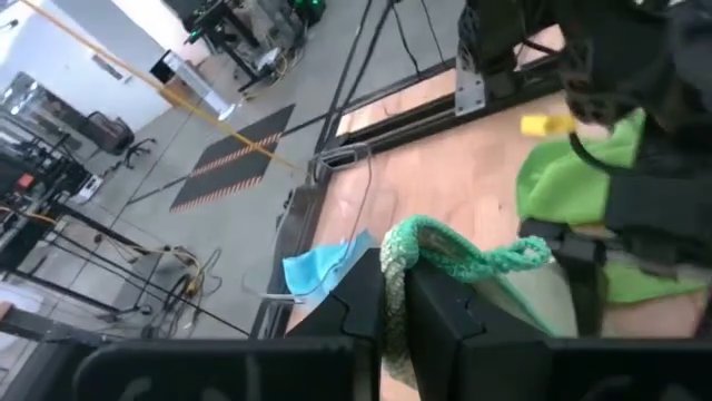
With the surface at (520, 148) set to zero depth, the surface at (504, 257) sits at -40.8 centimetres.
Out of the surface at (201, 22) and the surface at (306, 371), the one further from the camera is the surface at (201, 22).
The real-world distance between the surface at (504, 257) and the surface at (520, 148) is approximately 45.9 centimetres.
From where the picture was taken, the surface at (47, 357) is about 183.6 centimetres away.
